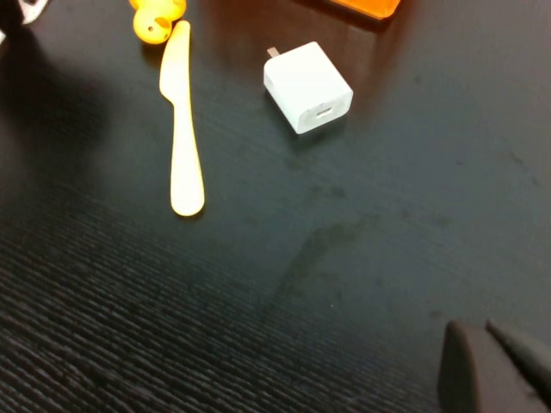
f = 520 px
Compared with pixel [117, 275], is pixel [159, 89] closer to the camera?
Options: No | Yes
No
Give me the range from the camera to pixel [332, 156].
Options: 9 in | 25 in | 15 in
15 in
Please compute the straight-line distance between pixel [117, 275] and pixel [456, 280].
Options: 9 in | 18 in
9 in
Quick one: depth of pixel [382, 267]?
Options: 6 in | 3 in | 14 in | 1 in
14 in
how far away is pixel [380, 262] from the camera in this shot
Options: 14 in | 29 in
14 in
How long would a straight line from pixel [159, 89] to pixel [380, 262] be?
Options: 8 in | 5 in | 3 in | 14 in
8 in
